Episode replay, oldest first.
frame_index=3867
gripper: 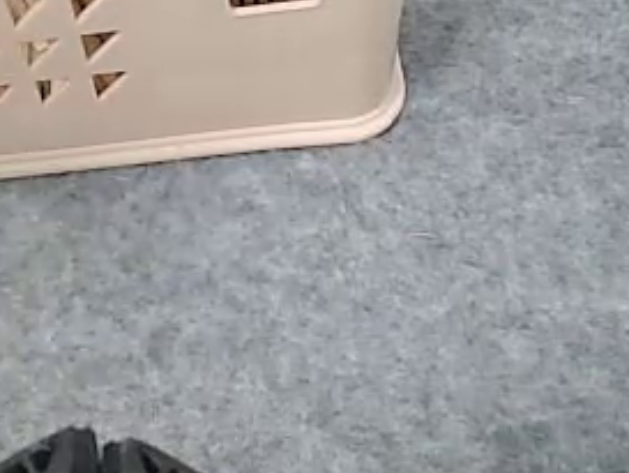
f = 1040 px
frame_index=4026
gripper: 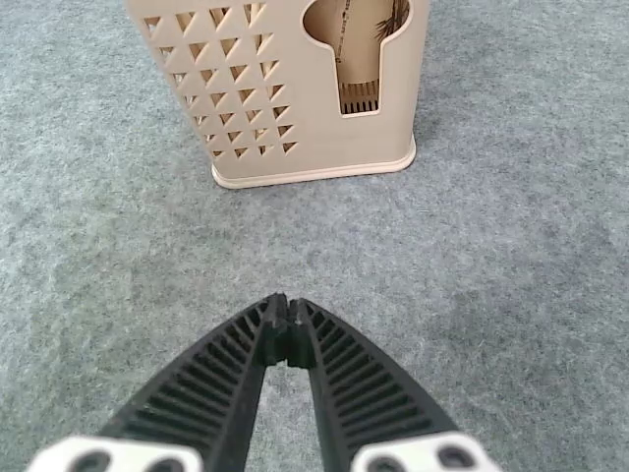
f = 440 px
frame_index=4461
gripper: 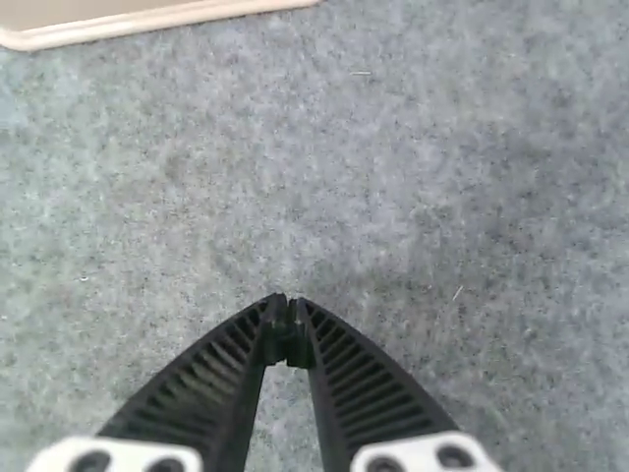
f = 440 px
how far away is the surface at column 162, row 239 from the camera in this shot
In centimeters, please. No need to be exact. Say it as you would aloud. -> Sixteen centimetres.
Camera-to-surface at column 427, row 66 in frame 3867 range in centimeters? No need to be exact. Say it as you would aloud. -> Thirty-two centimetres.
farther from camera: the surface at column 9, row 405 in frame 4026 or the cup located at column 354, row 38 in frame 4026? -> The surface at column 9, row 405 in frame 4026.
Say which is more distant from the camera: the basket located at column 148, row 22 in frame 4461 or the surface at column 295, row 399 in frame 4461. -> The basket located at column 148, row 22 in frame 4461.
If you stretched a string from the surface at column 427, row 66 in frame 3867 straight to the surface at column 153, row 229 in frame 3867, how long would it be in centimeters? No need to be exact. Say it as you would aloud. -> Ten centimetres.
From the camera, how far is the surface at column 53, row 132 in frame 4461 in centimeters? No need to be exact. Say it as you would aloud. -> Seventeen centimetres.
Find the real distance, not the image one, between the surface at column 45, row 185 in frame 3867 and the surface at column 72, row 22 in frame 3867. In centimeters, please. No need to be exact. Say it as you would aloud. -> Six centimetres.
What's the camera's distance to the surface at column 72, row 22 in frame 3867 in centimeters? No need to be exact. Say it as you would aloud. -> Twenty-six centimetres.
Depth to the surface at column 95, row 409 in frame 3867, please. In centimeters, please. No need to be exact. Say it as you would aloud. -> Twenty-six centimetres.
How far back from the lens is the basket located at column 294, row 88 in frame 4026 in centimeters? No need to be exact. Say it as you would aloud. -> Twenty-four centimetres.
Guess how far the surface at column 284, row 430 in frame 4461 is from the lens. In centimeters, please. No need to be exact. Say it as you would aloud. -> Fourteen centimetres.
